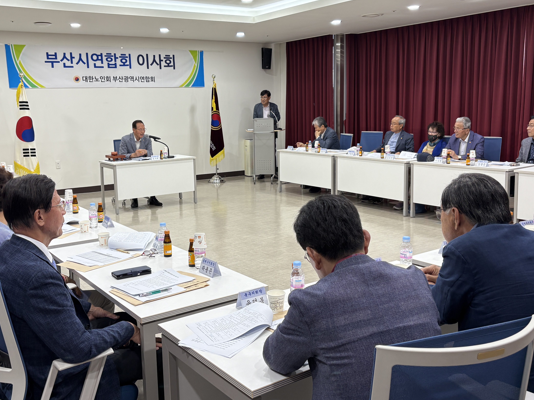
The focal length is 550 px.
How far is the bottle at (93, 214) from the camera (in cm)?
371.5
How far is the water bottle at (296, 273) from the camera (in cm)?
222.9
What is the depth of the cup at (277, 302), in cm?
213.5
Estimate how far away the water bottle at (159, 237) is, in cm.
300.6
